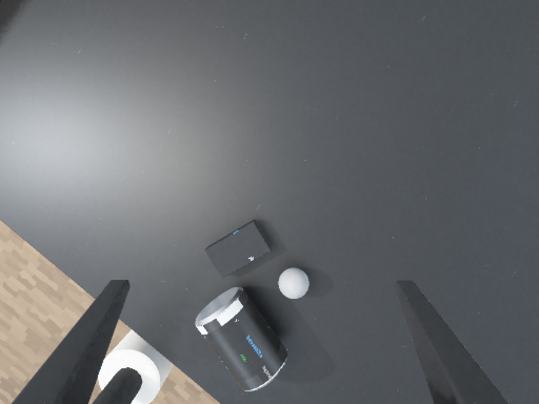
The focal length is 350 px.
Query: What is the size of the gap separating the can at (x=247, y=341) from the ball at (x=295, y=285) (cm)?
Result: Approx. 3.9 centimeters
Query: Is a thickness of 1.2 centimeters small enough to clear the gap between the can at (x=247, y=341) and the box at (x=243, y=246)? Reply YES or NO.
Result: YES
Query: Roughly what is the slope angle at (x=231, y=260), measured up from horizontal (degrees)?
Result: Approx. 0 degrees
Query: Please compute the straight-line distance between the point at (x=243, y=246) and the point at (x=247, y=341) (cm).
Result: Approx. 11.5 centimeters
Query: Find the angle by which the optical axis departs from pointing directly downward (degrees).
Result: Approx. 8 degrees
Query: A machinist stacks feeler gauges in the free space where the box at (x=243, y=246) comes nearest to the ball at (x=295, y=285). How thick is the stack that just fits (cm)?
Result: Approx. 3.2 centimeters
